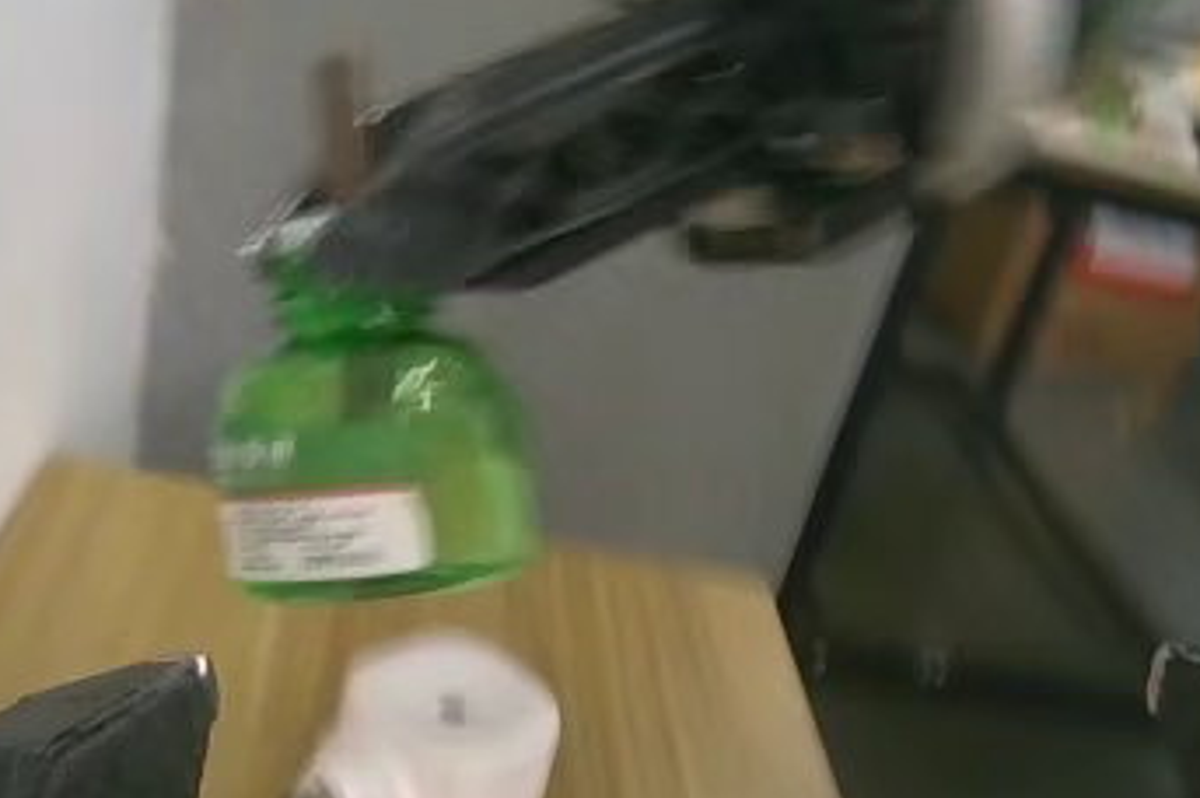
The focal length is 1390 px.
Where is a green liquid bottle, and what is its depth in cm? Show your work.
Position in the image: (372, 449)
Edges: (357, 289), (385, 595)
Apparent span = sqrt((385 - 357)^2 + (595 - 289)^2) = 307 px
Real span ≈ 4.5 cm
Distance = focal length * real span / apparent span = 1390 * 4.5 / 307 = 20.4 cm
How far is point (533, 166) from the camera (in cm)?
19.9
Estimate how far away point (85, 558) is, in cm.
47.8
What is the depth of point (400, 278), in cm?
19.8
